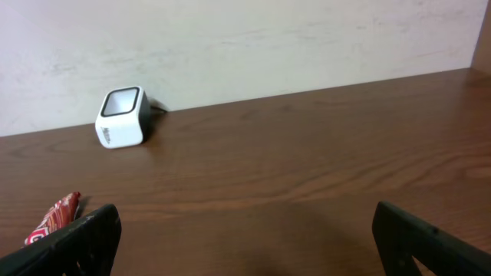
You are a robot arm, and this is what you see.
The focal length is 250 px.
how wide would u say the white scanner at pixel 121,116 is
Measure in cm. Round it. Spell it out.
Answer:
Eleven centimetres
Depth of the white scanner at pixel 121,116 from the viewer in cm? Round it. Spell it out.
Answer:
Forty-seven centimetres
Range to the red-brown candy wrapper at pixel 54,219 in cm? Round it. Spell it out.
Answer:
Thirty-two centimetres
